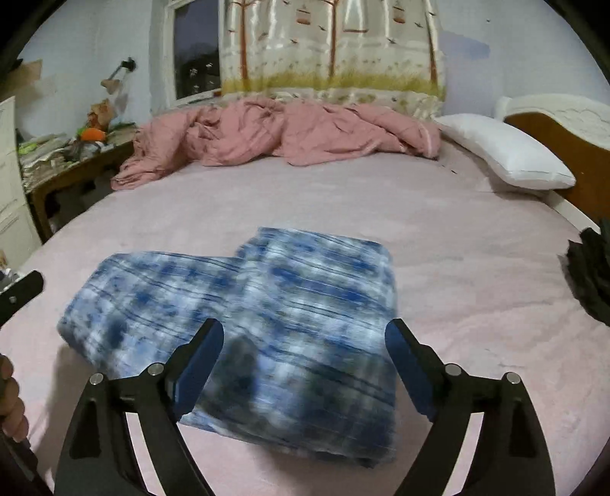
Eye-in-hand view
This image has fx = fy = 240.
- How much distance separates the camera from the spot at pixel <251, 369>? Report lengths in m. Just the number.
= 0.131
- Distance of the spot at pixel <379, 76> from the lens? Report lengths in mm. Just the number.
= 858
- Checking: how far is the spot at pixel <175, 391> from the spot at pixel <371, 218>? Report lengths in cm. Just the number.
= 45.1
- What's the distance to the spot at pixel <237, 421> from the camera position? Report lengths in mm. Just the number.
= 106
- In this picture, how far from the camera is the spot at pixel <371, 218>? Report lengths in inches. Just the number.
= 17.9
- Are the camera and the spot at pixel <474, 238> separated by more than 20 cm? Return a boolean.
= True
